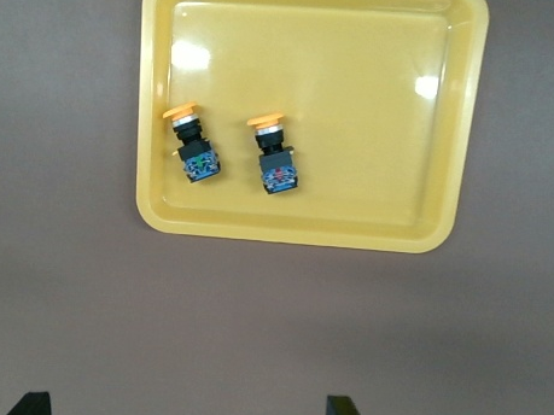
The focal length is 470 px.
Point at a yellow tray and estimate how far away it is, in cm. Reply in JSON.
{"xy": [367, 62], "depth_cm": 48.1}
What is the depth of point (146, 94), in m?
0.476
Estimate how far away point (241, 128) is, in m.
0.505
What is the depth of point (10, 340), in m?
0.577
